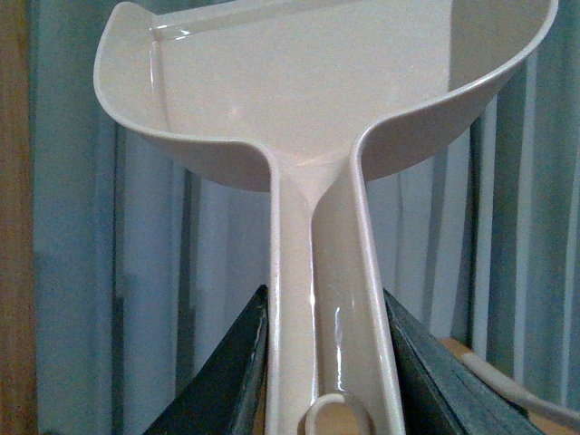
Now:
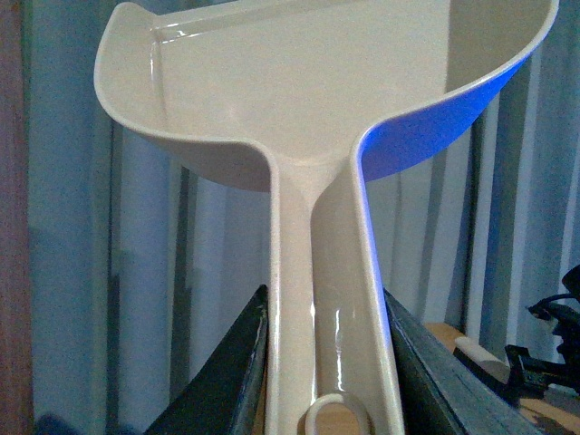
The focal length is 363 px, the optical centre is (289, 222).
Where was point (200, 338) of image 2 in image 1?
[205, 359]
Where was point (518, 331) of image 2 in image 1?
[525, 345]
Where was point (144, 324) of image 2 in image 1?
[148, 346]
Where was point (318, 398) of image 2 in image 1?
moved
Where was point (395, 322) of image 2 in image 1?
on the gripper
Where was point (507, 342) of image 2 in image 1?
[514, 357]
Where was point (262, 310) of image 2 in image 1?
on the gripper
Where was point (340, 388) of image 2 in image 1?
moved
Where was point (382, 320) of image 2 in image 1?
on the gripper
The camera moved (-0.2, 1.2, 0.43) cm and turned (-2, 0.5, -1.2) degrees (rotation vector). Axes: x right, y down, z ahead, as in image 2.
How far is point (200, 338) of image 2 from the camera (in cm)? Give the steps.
Match in image 1: (205, 359)
Lens distortion: small
With the camera's turn undone = (205, 359) rotated by (2, -0.5, 1.2) degrees = (200, 343)
Shift in y = 343 − 338 = 5 px, too small to triangulate
Estimated depth ≈ 68.8 cm
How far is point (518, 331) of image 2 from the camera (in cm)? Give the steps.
Match in image 1: (525, 345)
Lens distortion: small
With the camera's turn undone = (525, 345) rotated by (2, -0.5, 1.2) degrees = (515, 335)
Shift in y = 335 − 331 = 4 px, too small to triangulate
Estimated depth ≈ 79.4 cm
